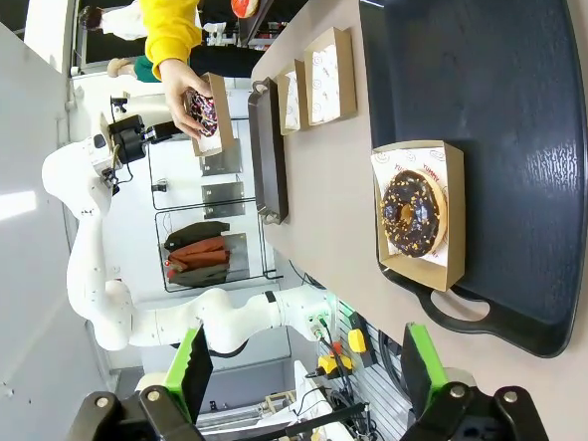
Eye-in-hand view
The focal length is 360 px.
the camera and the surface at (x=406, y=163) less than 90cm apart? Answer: Yes.
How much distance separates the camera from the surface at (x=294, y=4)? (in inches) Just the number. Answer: 89.0
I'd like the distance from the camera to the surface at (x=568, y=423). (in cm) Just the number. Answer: 20.9
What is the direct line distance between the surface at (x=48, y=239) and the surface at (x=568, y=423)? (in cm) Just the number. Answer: 396.9
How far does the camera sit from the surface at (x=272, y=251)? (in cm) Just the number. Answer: 468.7
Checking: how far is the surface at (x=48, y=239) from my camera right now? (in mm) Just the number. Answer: 3080
